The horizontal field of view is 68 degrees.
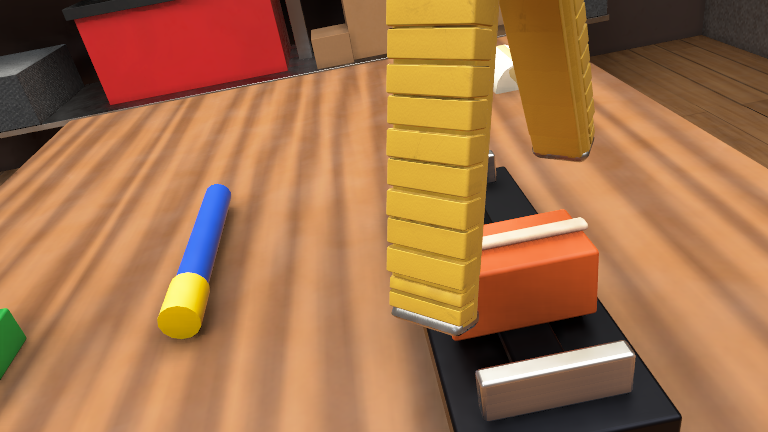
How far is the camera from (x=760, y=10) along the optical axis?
8.416 feet

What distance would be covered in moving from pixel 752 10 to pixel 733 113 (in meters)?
0.804

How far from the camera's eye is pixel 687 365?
0.275 meters

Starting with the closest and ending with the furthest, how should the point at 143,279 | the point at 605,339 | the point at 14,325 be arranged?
1. the point at 605,339
2. the point at 14,325
3. the point at 143,279

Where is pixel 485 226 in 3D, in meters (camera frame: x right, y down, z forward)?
(0.050, 0.005, 0.280)

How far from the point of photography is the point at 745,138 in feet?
6.512

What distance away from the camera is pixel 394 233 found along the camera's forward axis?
0.198 meters

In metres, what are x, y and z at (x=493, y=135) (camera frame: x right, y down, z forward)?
(0.105, -0.077, 0.540)

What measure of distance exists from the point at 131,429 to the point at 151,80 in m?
2.205

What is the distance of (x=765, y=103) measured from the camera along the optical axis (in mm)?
2195

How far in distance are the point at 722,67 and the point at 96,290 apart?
2882mm

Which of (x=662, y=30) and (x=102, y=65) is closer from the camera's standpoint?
(x=102, y=65)

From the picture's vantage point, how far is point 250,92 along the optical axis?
79.7cm

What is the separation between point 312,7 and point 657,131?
98.17 inches

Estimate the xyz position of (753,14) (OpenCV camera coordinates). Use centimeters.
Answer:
(171.0, -93.2, 261.3)

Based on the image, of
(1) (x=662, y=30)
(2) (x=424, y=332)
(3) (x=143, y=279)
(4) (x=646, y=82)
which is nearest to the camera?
(2) (x=424, y=332)

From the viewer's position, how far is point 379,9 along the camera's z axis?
2184 millimetres

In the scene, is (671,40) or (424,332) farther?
(671,40)

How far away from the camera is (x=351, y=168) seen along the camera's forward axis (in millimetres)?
528

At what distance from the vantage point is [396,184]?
7.57 inches

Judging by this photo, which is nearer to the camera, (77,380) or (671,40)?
(77,380)

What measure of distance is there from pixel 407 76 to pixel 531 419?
0.490 feet

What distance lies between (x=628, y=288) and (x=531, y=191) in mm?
130
